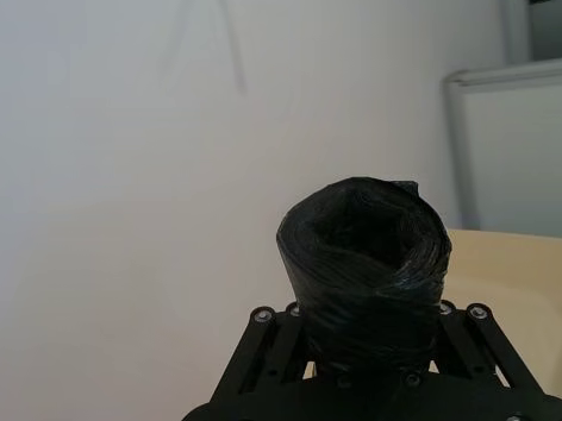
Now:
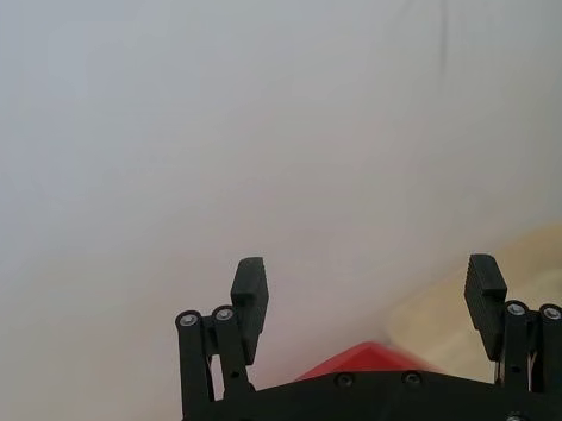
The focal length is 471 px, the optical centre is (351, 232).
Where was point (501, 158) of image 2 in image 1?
[335, 171]
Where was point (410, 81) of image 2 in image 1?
[201, 106]
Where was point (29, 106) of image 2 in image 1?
out of view
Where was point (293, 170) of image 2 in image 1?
[51, 249]
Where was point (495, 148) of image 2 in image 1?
[326, 161]
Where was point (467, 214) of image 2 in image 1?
hidden
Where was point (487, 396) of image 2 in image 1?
on the gripper
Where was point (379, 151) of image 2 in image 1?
[178, 196]
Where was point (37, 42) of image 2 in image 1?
out of view
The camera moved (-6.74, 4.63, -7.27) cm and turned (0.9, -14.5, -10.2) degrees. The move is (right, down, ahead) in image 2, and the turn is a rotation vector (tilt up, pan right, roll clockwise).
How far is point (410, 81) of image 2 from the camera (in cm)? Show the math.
Match in image 1: (201, 106)
Lens distortion: small
Without the rotation = (201, 106) rotated by (-0.9, 14.5, 10.2) degrees = (347, 106)
Disparity in x = 347 - 410 = -63 px
Pixels from centre = 347 - 351 = -4 px
Depth = (focal length * move right - pixels from centre * move ahead) / disparity = (471 * (-6.74) - (-4) * (-7.27)) / (-63) = (-3174.54 - 29.08) / (-63) = -3203.62 / (-63) = 50.9 cm
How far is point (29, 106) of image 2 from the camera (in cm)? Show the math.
Match in image 1: out of view, so can't triangulate
Depth by eye ~ 29.7 cm
